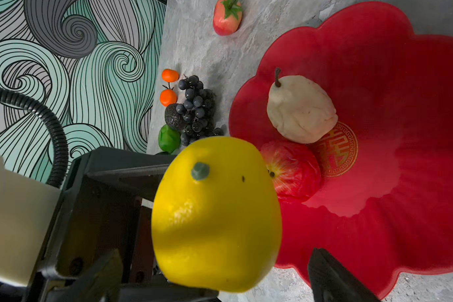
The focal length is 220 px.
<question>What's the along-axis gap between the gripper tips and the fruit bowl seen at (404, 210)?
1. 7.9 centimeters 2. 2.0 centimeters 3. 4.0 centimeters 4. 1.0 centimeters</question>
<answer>1</answer>
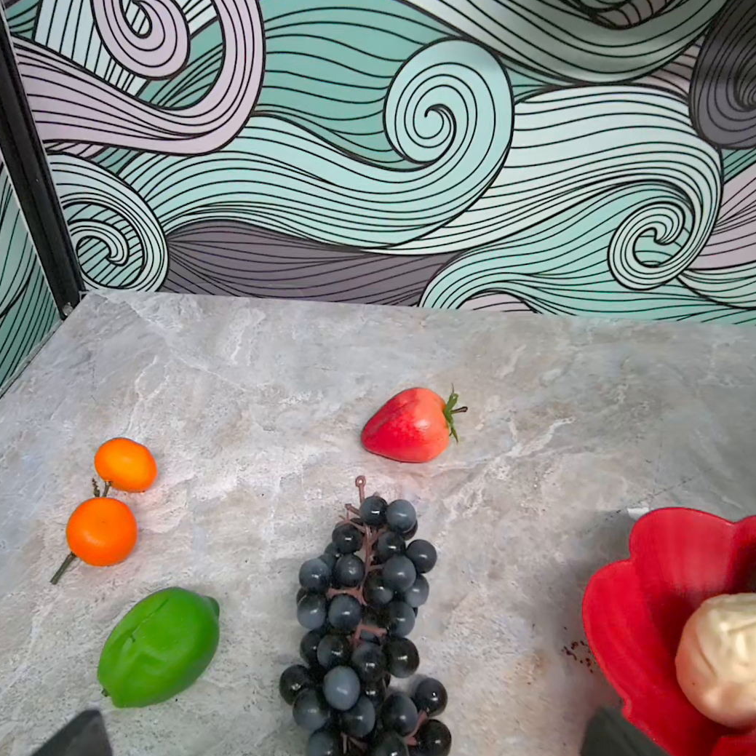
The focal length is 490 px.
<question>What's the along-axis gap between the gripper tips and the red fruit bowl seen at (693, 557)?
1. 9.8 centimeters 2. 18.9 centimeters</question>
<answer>2</answer>
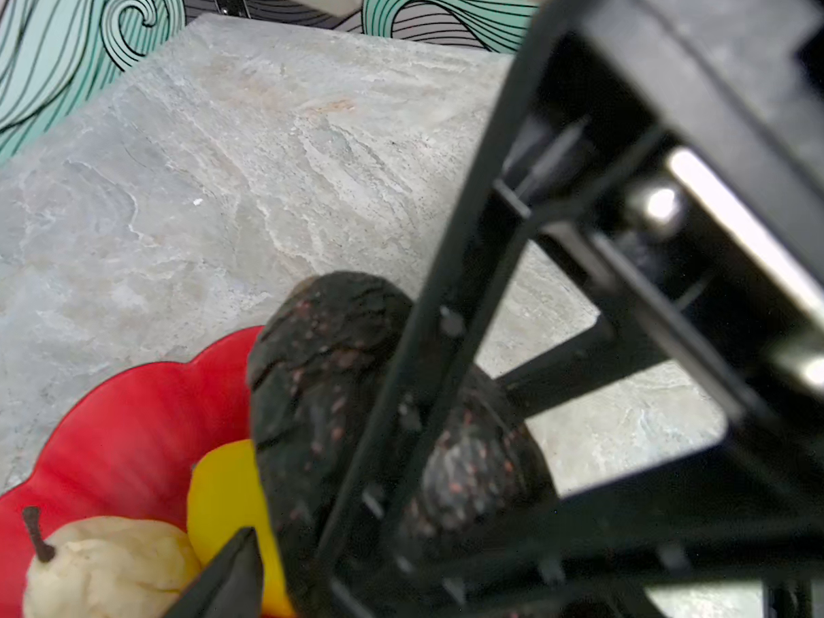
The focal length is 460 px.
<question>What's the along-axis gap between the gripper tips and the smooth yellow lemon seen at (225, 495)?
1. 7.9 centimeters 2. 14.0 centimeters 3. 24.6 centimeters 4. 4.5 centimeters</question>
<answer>1</answer>
